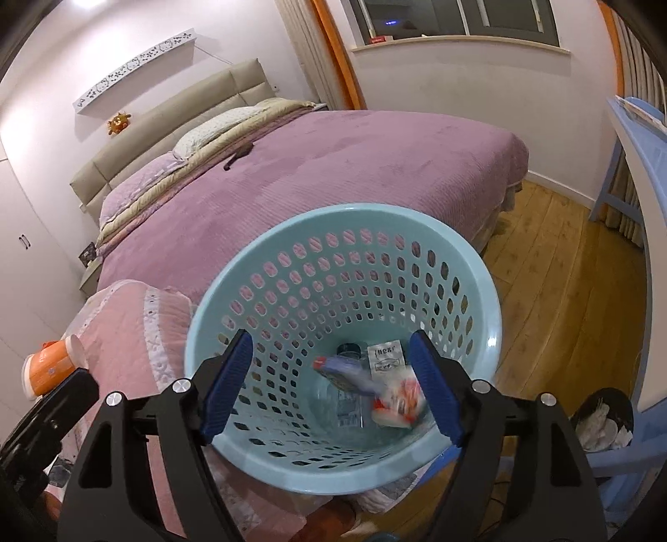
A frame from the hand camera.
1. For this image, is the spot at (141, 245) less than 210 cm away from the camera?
yes
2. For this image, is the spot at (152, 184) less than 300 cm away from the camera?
yes
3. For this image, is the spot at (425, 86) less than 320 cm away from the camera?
yes
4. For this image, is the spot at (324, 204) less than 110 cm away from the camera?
yes
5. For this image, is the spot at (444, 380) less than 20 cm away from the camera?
yes
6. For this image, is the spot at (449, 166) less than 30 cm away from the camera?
no
